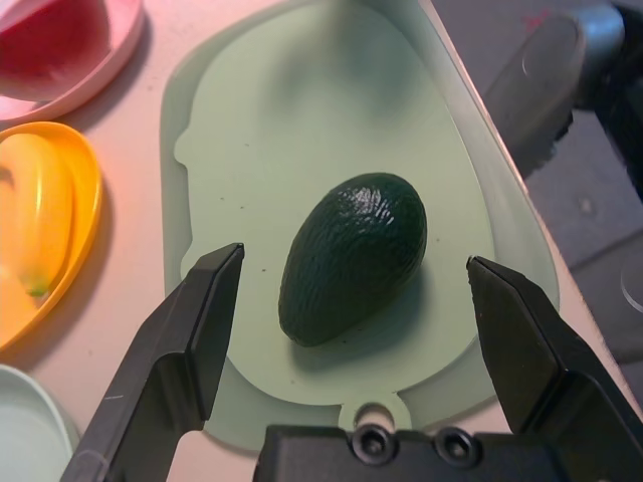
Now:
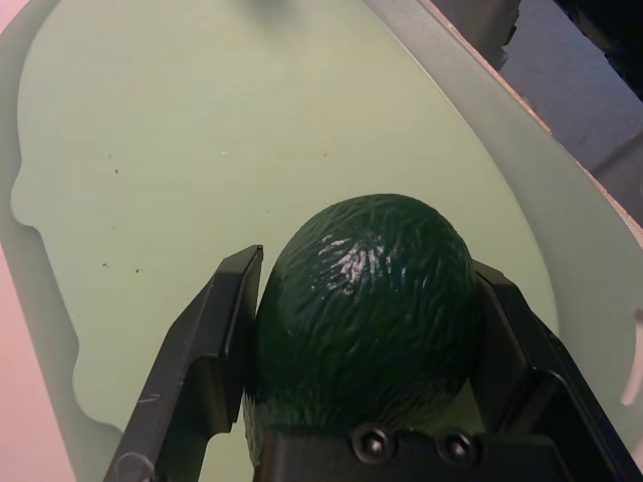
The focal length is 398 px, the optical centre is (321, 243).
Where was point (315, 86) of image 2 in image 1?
[389, 128]
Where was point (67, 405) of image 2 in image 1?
[174, 274]
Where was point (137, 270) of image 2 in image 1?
[242, 207]
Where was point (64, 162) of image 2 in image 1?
[215, 131]
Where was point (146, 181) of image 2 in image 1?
[264, 156]
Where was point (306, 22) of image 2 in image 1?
[396, 87]
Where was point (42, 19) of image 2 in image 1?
[227, 40]
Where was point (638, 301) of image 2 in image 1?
hidden
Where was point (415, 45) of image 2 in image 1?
[459, 119]
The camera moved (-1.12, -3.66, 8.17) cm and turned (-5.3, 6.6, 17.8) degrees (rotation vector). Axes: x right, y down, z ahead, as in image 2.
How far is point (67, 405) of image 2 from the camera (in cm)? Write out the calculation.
Match in image 1: (174, 274)
Lens distortion: small
Without the rotation = (174, 274) rotated by (5.3, -6.6, -17.8) degrees = (133, 291)
Disparity in y = 291 - 405 = -114 px
Pixels from centre = 291 - 243 = 48 px
Depth = (focal length * move down - pixels from centre * move ahead) / disparity = (398 * (-3.66) - 48 * 8.17) / (-114) = (-1456.68 - 392.16) / (-114) = -1848.84 / (-114) = 16.2 cm
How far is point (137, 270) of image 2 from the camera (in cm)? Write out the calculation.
Match in image 1: (242, 207)
Lens distortion: small
Without the rotation = (242, 207) rotated by (5.3, -6.6, -17.8) degrees = (179, 203)
Disparity in y = 203 - 270 = -67 px
Pixels from centre = 203 - 243 = -40 px
Depth = (focal length * move down - pixels from centre * move ahead) / disparity = (398 * (-3.66) - (-40) * 8.17) / (-67) = (-1456.68 - (-326.8)) / (-67) = -1129.88 / (-67) = 16.9 cm
